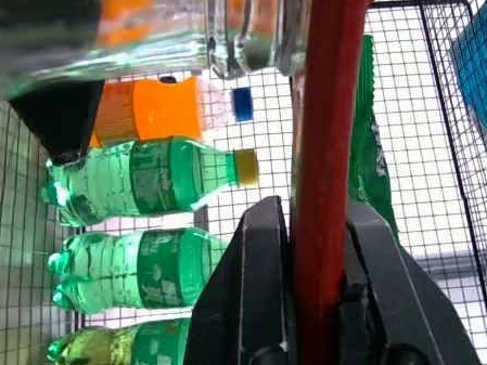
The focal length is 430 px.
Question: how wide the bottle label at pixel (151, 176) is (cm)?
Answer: ~2.9cm

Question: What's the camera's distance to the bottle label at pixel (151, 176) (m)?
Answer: ~0.309m

